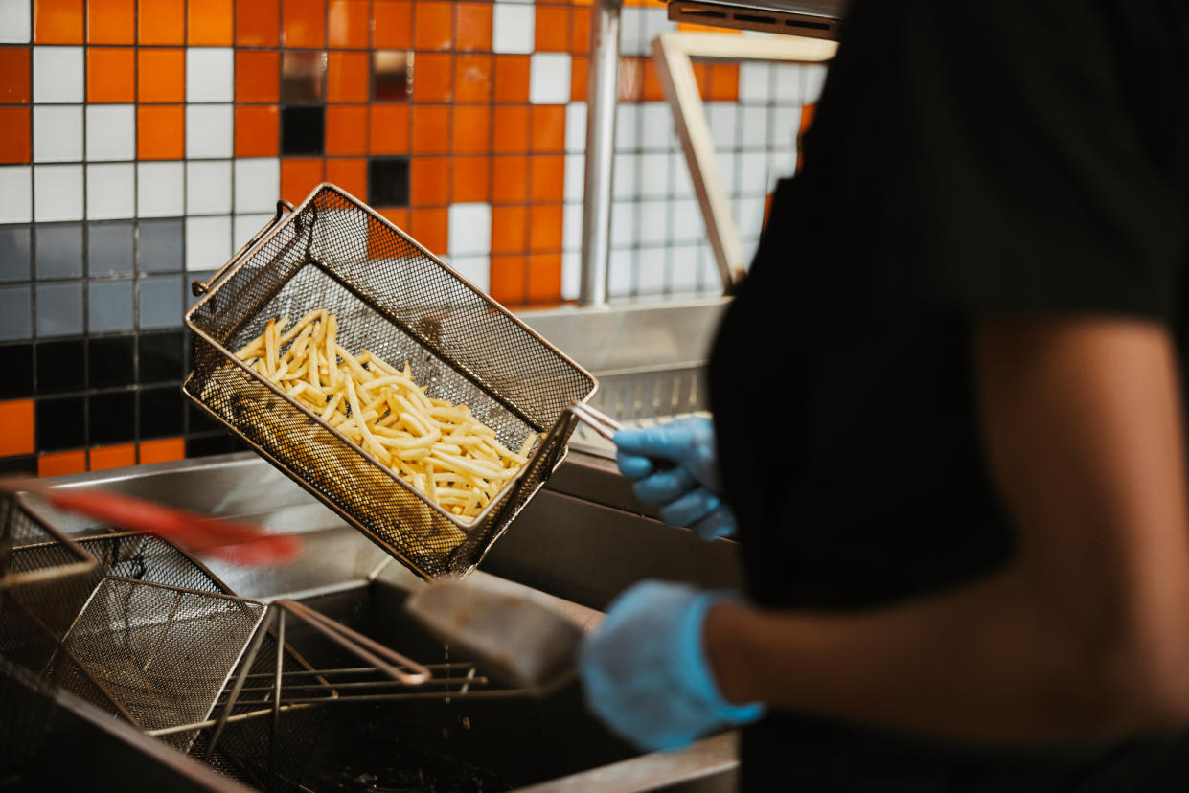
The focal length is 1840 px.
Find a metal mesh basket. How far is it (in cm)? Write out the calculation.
Location: (394, 330)
Opposite edges: (233, 260), (537, 487)
Span in the image = √((537 - 233)² + (487 - 260)²) = 379 px
Real span ≈ 33.0 cm
Distance = focal length · real span / span in the image = 1840 · 33.0 / 379 = 160.2 cm
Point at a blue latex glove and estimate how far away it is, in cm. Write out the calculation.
Location: (657, 668)
Opposite edges: (629, 589), (684, 743)
Span in the image = √((684 - 629)² + (743 - 589)²) = 164 px
Real span ≈ 8.9 cm
Distance = focal length · real span / span in the image = 1840 · 8.9 / 164 = 99.9 cm
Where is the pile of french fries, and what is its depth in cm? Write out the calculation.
Location: (388, 414)
Opposite edges: (262, 333), (502, 487)
Span in the image = √((502 - 262)² + (487 - 333)²) = 285 px
Real span ≈ 23.7 cm
Distance = focal length · real span / span in the image = 1840 · 23.7 / 285 = 153.0 cm
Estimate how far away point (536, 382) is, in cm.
159.9
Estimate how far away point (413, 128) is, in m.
2.05
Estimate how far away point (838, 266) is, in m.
0.92
